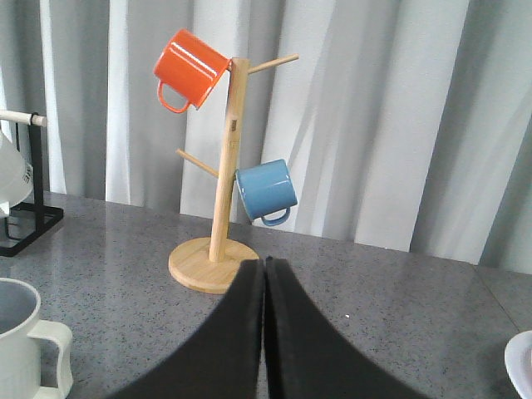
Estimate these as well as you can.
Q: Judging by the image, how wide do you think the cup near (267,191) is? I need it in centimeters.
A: About 6.8 cm.
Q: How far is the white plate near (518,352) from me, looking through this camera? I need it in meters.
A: About 0.451 m.
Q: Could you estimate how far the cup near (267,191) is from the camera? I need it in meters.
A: About 0.518 m.
